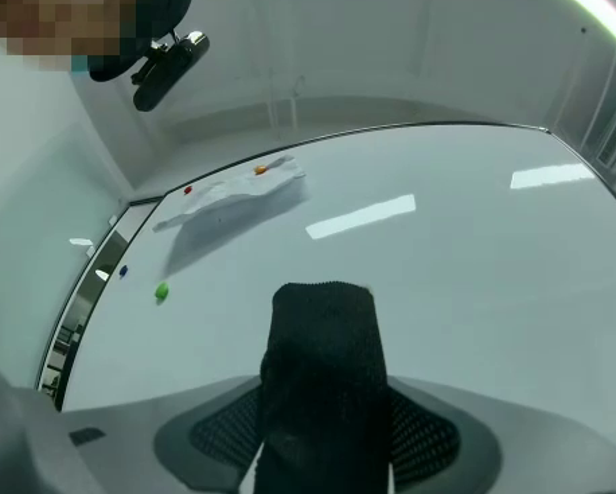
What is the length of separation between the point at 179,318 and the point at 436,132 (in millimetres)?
598

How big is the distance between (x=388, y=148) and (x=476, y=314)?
350mm

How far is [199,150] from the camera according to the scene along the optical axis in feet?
6.61

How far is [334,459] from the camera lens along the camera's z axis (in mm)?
58

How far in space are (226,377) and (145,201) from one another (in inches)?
80.05

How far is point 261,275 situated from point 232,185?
31.4 centimetres

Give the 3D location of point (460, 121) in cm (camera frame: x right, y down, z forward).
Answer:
(37.0, -32.9, 40.1)

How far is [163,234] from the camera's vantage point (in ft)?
1.50

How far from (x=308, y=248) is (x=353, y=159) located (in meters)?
0.23

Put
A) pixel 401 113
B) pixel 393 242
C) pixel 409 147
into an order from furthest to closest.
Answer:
1. pixel 401 113
2. pixel 409 147
3. pixel 393 242

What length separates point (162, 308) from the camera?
0.28 meters

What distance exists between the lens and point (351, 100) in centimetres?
163.8

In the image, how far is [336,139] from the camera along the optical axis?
0.48m

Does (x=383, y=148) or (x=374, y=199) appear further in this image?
(x=383, y=148)

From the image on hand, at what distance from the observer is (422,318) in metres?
0.15

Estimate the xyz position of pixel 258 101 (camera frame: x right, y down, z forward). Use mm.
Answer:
(-459, -1354, 1708)

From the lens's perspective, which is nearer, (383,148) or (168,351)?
(168,351)

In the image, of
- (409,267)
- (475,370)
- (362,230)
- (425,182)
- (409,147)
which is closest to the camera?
(475,370)

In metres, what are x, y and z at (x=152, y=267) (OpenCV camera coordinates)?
(-0.333, 0.033, 0.378)

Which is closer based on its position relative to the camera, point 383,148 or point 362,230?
point 362,230

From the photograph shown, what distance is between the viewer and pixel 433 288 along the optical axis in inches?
6.58

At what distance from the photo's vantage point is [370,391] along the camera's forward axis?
79 mm

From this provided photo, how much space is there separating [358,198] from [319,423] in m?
0.28
